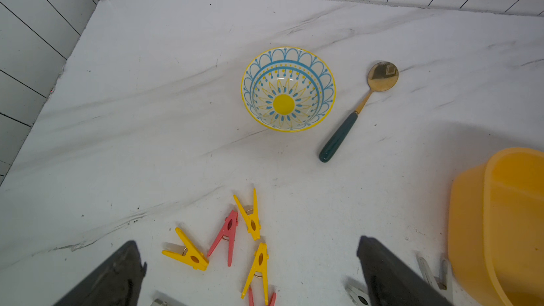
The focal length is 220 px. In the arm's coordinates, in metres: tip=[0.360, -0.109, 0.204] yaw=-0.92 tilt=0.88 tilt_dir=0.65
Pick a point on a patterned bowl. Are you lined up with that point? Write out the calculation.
Patterned bowl: pixel (287, 86)
Going straight down, the gripper lands at: (242, 233)
Error right in the picture ≈ 0.068 m
Error up in the picture ≈ 0.187 m
Picture right, in the arm's axes = (cos(yaw), sin(yaw)) = (cos(-0.92), sin(-0.92)) = (0.606, -0.796)
Picture up, in the arm's axes = (-sin(yaw), cos(yaw)) = (0.796, 0.606)
Move = error right × picture right + error up × picture up = 0.068 × (0.606, -0.796) + 0.187 × (0.796, 0.606) = (0.190, 0.059) m
Target = tip + move = (0.360, -0.109) + (0.190, 0.059) = (0.550, -0.050) m
Length of the move = √(0.190² + 0.059²) = 0.199 m
Lined up (within 0.02 m)? 0.199 ≥ 0.02, so no
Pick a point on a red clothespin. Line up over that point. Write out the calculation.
Red clothespin: pixel (228, 231)
Going straight down, the gripper lands at: (242, 233)
Error right in the picture ≈ -0.017 m
Error up in the picture ≈ 0.002 m
Picture right, in the arm's axes = (cos(yaw), sin(yaw)) = (cos(-0.92), sin(-0.92)) = (0.606, -0.796)
Picture up, in the arm's axes = (-sin(yaw), cos(yaw)) = (0.796, 0.606)
Move = error right × picture right + error up × picture up = -0.017 × (0.606, -0.796) + 0.002 × (0.796, 0.606) = (-0.009, 0.015) m
Target = tip + move = (0.360, -0.109) + (-0.009, 0.015) = (0.351, -0.094) m
Length of the move = √((-0.009)² + 0.015²) = 0.017 m
Lined up before the move (within 0.02 m)? 0.017 < 0.02, so yes
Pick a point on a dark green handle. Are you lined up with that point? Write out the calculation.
Dark green handle: pixel (340, 134)
Going straight down, the gripper lands at: (242, 233)
Error right in the picture ≈ 0.132 m
Error up in the picture ≈ 0.113 m
Picture right, in the arm's axes = (cos(yaw), sin(yaw)) = (cos(-0.92), sin(-0.92)) = (0.606, -0.796)
Picture up, in the arm's axes = (-sin(yaw), cos(yaw)) = (0.796, 0.606)
Move = error right × picture right + error up × picture up = 0.132 × (0.606, -0.796) + 0.113 × (0.796, 0.606) = (0.170, -0.037) m
Target = tip + move = (0.360, -0.109) + (0.170, -0.037) = (0.530, -0.146) m
Length of the move = √(0.170² + (-0.037)²) = 0.174 m
Lined up (within 0.02 m)? 0.174 ≥ 0.02, so no
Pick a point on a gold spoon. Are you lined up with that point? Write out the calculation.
Gold spoon: pixel (384, 72)
Going straight down, the gripper lands at: (242, 233)
Error right in the picture ≈ 0.210 m
Error up in the picture ≈ 0.202 m
Picture right, in the arm's axes = (cos(yaw), sin(yaw)) = (cos(-0.92), sin(-0.92)) = (0.606, -0.796)
Picture up, in the arm's axes = (-sin(yaw), cos(yaw)) = (0.796, 0.606)
Move = error right × picture right + error up × picture up = 0.210 × (0.606, -0.796) + 0.202 × (0.796, 0.606) = (0.288, -0.045) m
Target = tip + move = (0.360, -0.109) + (0.288, -0.045) = (0.648, -0.154) m
Length of the move = √(0.288² + (-0.045)²) = 0.291 m
Lined up (within 0.02 m)? 0.291 ≥ 0.02, so no
